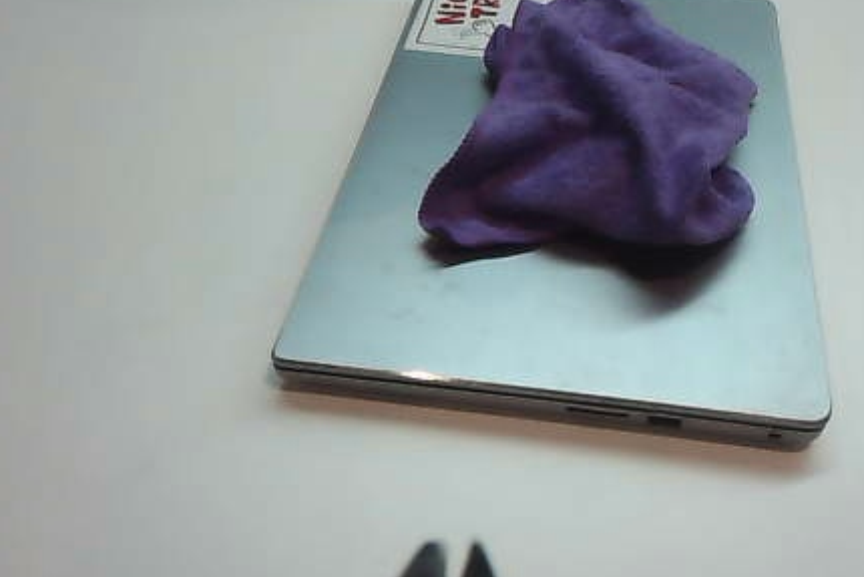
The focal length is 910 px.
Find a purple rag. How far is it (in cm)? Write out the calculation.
Position in the image: (603, 121)
Edges: (473, 122), (750, 117)
Span in the image = sqrt((750 - 473)^2 + (122 - 117)^2) = 277 px
Actual span ≈ 13.8 cm
Distance from the camera = focal length * actual span / span in the image = 910 * 13.8 / 277 = 45.3 cm
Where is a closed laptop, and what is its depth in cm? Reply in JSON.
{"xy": [545, 302], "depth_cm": 39.8}
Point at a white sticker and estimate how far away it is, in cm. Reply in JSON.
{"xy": [467, 11], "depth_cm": 57.5}
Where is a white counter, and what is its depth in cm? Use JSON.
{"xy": [105, 214], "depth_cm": 45.4}
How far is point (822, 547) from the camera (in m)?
0.344
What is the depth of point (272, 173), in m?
0.482
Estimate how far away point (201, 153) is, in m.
0.494
